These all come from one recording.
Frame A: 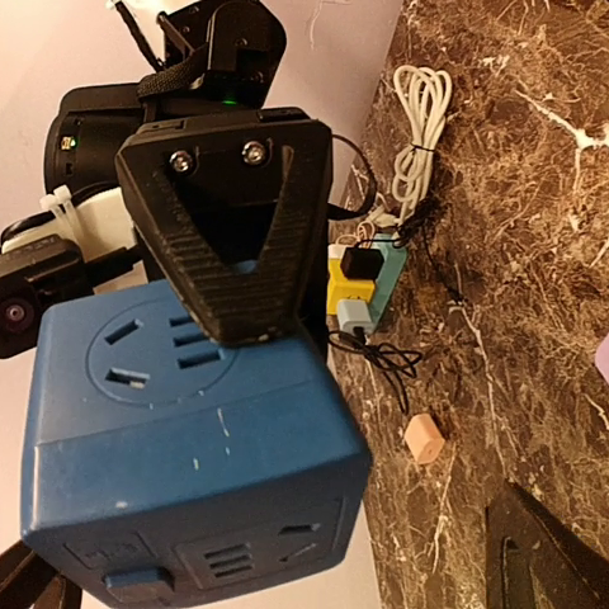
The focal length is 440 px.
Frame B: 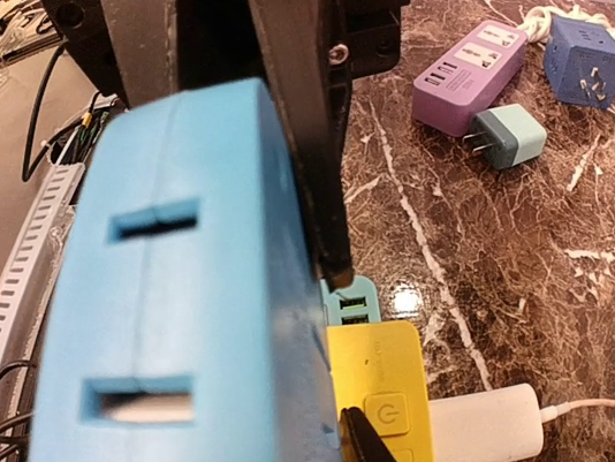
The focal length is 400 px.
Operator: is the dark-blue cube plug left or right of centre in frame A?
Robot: Left.
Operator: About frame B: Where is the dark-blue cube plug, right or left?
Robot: Right.
